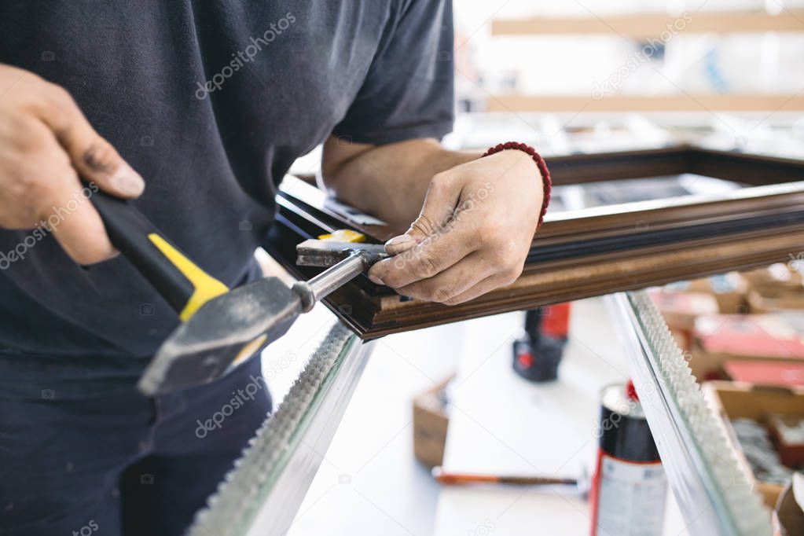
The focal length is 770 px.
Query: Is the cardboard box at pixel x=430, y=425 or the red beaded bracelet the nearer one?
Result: The red beaded bracelet
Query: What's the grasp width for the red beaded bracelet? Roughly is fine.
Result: 60 mm
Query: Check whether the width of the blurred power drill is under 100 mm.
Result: Yes
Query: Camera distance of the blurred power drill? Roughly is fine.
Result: 939 mm
